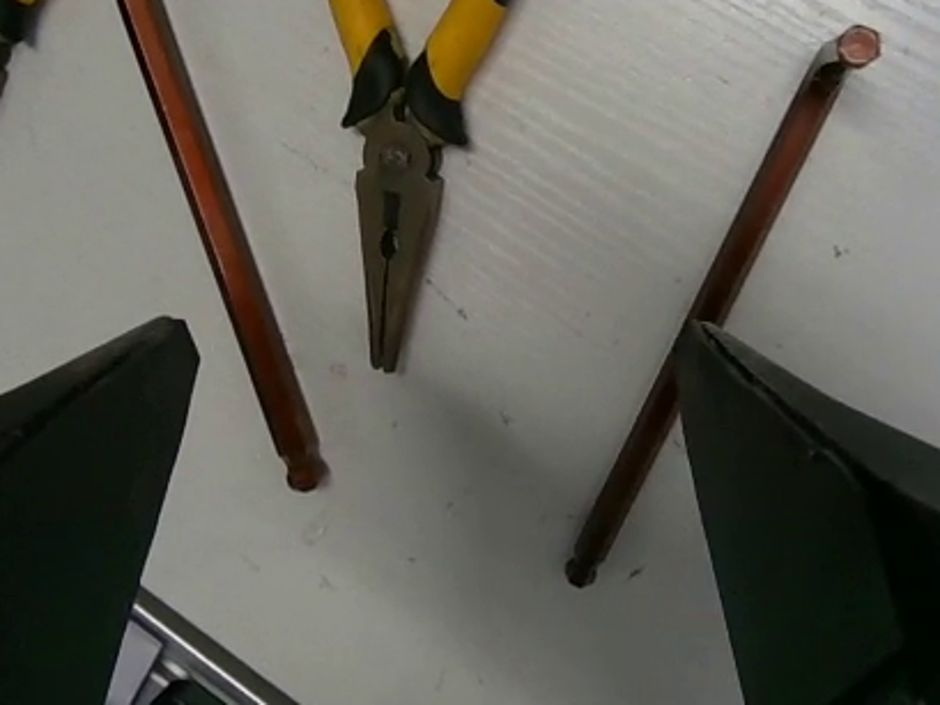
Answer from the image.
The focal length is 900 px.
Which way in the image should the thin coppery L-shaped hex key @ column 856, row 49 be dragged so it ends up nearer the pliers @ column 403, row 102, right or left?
Left
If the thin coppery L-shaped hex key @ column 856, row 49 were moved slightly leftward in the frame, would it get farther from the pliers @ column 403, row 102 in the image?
No
